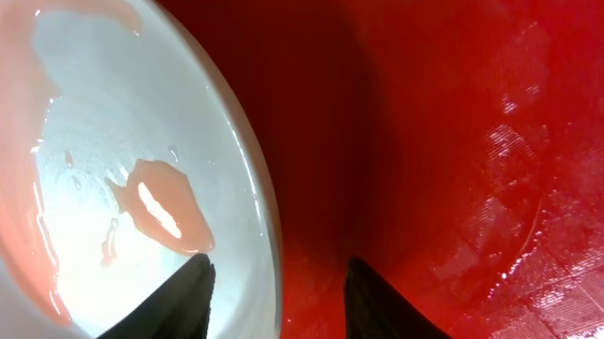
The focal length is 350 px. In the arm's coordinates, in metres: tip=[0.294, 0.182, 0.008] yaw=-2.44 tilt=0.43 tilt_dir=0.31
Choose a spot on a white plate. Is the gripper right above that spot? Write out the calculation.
White plate: pixel (146, 106)
Spot straight below the gripper: (289, 251)
Gap right in the picture ≈ -0.047 m
Gap up in the picture ≈ 0.041 m
Picture right, in the arm's axes = (cos(yaw), sin(yaw)) = (cos(-2.44), sin(-2.44)) = (-0.764, -0.645)
Picture up, in the arm's axes = (-sin(yaw), cos(yaw)) = (0.645, -0.764)
Move = gap right × picture right + gap up × picture up = -0.047 × (-0.764, -0.645) + 0.041 × (0.645, -0.764) = (0.062, -0.001) m
New position = tip + move = (0.294, 0.182) + (0.062, -0.001) = (0.356, 0.181) m
Distance to move = √(0.062² + (-0.001)²) = 0.062 m
Lined up (within 0.02 m)? 0.062 ≥ 0.02, so no
